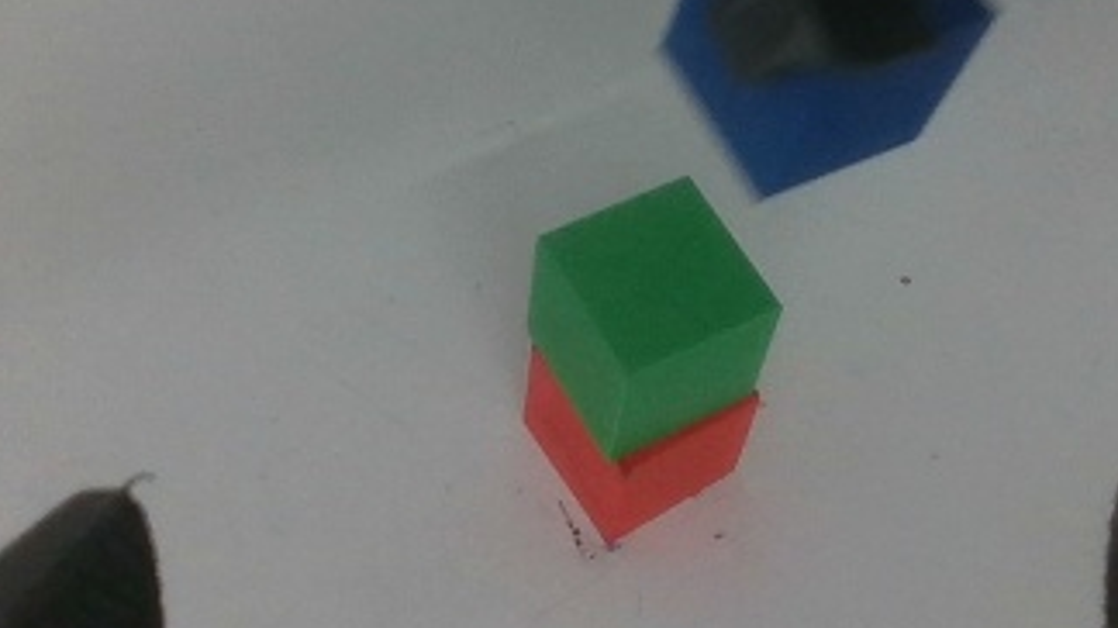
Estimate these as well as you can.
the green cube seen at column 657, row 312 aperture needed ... 6.6cm
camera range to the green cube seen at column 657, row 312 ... 41.4cm
